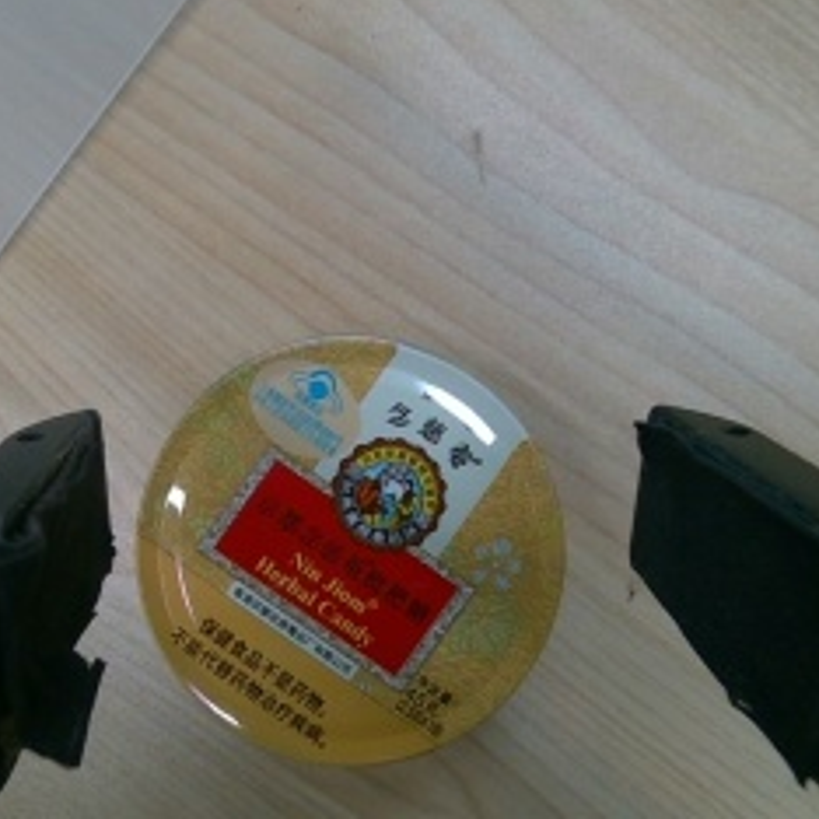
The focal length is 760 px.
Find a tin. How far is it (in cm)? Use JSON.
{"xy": [355, 547], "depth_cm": 12.3}
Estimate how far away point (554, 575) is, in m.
0.122
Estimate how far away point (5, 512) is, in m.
0.071
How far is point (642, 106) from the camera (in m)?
0.144
